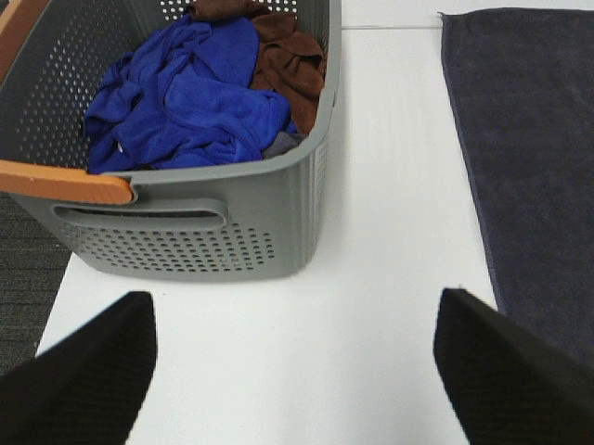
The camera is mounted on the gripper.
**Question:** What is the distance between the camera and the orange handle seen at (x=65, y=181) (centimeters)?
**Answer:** 27.5

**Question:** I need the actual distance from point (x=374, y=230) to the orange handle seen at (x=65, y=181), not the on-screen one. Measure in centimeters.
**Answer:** 28.8

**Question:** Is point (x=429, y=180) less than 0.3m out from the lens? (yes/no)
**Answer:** no

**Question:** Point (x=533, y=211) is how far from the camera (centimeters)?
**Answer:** 46.2

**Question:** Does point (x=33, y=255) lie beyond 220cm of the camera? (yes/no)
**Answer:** no

